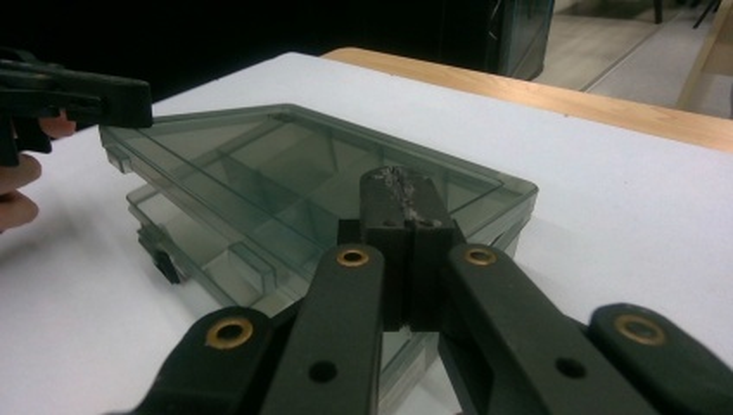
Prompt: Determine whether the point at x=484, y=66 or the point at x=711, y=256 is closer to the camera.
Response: The point at x=711, y=256

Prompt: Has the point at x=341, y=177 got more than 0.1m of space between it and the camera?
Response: Yes

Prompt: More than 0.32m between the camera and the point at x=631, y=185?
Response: No

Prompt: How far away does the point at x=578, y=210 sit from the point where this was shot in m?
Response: 0.233m

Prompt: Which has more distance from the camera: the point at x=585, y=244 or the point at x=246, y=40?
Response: The point at x=246, y=40

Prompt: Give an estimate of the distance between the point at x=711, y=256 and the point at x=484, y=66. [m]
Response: 1.410m

